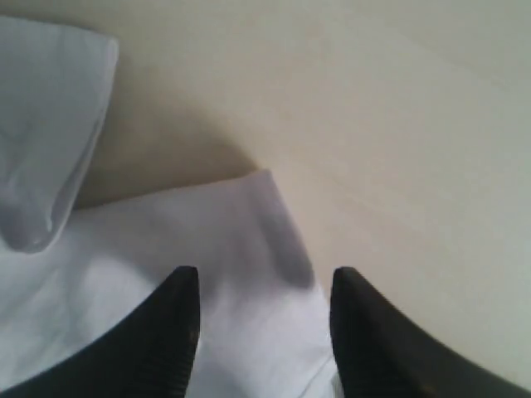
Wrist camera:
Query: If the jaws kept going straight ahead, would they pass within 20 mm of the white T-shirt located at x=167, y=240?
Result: nope
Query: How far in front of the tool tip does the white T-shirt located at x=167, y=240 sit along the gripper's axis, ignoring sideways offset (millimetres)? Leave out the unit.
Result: 27
